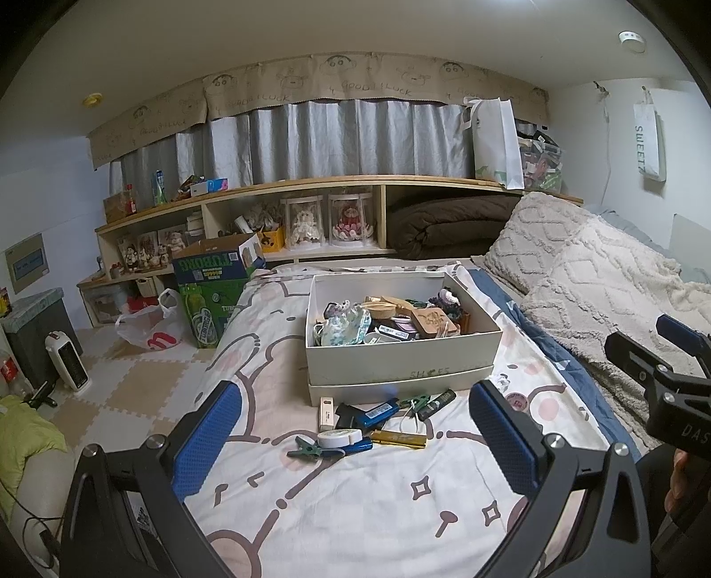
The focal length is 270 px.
### am i right that the point at <127, 393> is further from camera than the point at <295, 195>
no

### Order the point at <503, 129> and the point at <365, 510> by distance to the camera: which is closest?
the point at <365, 510>

### How far does the camera sit from the point at <353, 189>, in centimeters?
102.1 cm

### Need depth of the point at <292, 417> from the camera. I need it in centimeters.
37.8 cm

### What depth would a depth sensor at the camera report for the point at <256, 164>, in centimeters?
103.6 cm

